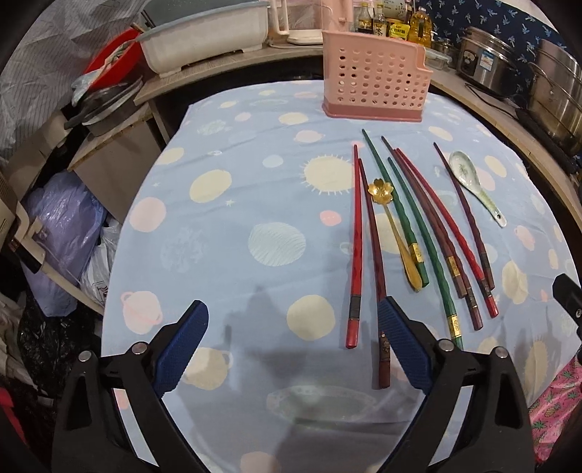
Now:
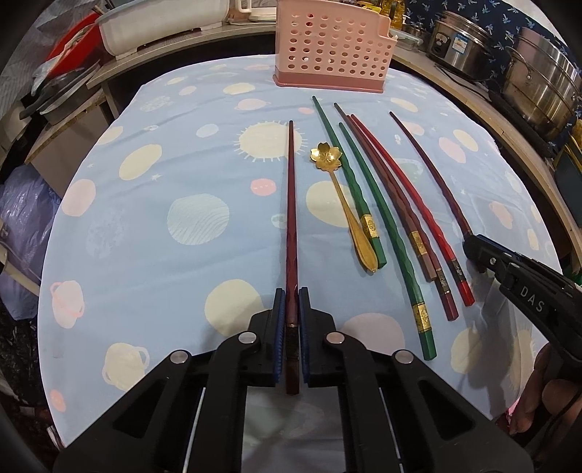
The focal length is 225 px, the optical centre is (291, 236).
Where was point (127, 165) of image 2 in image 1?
[197, 188]
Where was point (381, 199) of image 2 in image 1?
[425, 228]
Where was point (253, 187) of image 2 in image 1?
[322, 218]
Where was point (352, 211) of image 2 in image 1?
[402, 240]
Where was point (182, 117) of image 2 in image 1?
[244, 145]
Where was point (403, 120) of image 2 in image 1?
[442, 151]
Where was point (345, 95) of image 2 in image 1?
[388, 127]
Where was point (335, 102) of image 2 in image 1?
[382, 135]
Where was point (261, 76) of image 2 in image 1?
[311, 105]
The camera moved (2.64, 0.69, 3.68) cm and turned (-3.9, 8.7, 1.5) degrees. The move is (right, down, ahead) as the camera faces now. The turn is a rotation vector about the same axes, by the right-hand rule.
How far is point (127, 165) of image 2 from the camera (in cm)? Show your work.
Same point in image 1: (197, 188)
Lens distortion: too large to triangulate
Depth ≈ 18.2 cm
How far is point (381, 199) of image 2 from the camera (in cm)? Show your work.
Same point in image 1: (425, 228)
Lens distortion: too large to triangulate
Depth ≈ 17.0 cm
